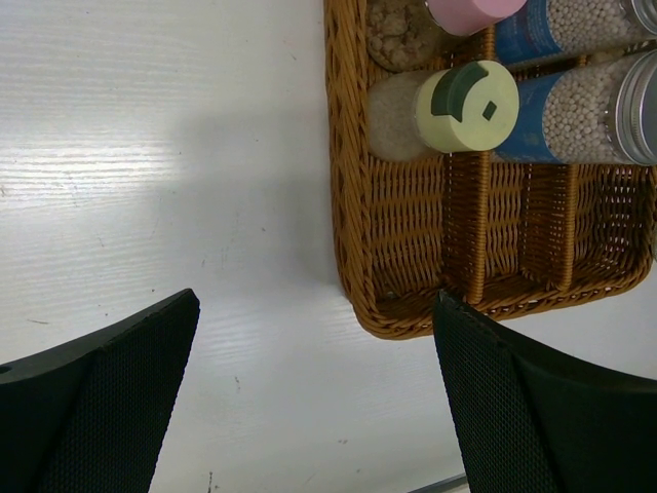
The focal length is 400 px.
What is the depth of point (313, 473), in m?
0.370
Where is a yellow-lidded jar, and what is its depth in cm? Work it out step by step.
Location: (467, 107)
Edge pixels: (437, 73), (448, 152)
Size in pixels = √((448 - 437)² + (152 - 73)²) = 80 px
Physical size ≈ 4.4 cm
Distance = focal length × physical size / size in pixels = 400 × 4.4 / 80 = 22.0 cm
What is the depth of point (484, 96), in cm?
21.3
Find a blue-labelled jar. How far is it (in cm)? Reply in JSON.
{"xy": [586, 113], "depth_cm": 22.1}
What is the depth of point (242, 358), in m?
0.324
